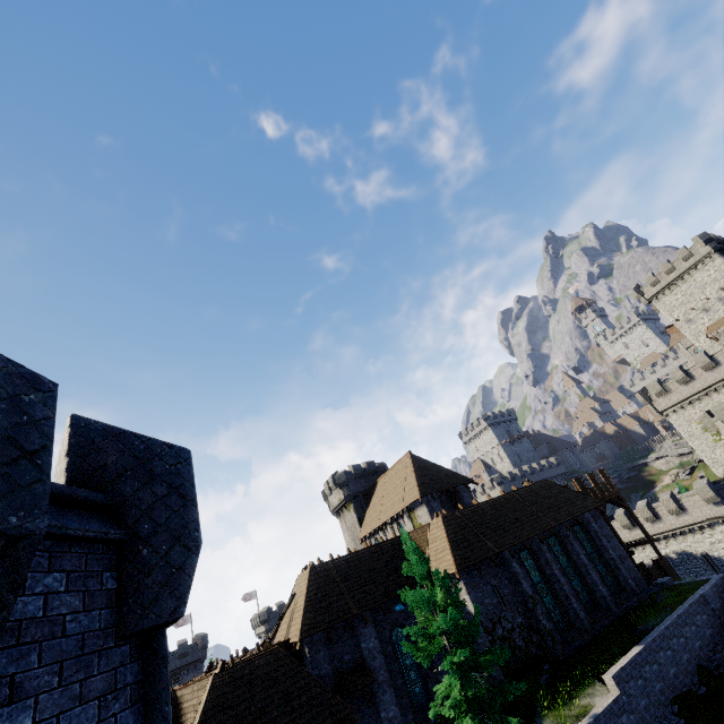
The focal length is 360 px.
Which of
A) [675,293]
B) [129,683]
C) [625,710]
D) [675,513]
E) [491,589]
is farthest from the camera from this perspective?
[675,293]

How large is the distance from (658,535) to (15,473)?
58.4 metres

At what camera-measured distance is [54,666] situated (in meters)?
2.58

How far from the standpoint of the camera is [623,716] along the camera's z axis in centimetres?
1562

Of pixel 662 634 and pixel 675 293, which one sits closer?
pixel 662 634

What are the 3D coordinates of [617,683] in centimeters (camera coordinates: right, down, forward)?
(1154, 1456, 1638)

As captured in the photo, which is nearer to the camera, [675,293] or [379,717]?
[379,717]

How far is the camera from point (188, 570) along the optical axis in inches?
148

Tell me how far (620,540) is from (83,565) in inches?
1522

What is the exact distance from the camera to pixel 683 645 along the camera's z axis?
1889 centimetres

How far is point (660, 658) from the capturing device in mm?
17906

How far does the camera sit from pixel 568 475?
258ft

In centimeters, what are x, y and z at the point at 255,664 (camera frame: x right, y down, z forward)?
(-495, 1400, 1675)

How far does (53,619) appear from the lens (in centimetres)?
270

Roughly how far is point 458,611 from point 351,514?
3258 centimetres

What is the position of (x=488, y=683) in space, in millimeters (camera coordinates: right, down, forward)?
(6767, 17267, 19422)

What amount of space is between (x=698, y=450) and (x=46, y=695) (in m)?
62.2

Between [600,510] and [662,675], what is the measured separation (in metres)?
12.2

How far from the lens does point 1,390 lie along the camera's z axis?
2.40m

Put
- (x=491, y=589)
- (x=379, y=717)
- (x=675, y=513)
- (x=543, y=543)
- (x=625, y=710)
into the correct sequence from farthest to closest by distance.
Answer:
(x=675, y=513) → (x=543, y=543) → (x=491, y=589) → (x=379, y=717) → (x=625, y=710)

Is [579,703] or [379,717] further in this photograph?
[379,717]

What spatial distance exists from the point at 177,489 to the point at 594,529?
105 feet

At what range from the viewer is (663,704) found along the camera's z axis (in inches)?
653
